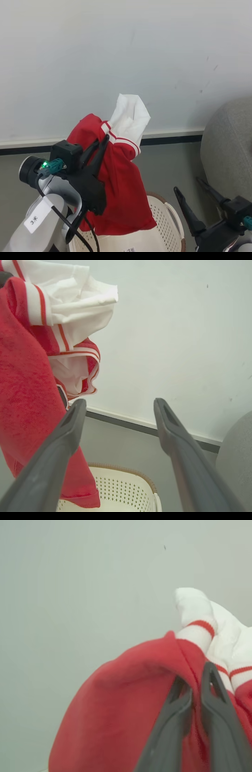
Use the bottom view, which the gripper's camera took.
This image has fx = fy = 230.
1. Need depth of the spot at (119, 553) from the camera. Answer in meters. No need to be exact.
0.52 m
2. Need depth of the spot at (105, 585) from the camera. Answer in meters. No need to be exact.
0.54 m
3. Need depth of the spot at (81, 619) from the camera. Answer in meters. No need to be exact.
0.55 m
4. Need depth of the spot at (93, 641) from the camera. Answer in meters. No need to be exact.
0.57 m
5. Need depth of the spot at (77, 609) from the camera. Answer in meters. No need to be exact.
0.54 m
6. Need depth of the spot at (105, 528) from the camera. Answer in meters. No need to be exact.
0.50 m
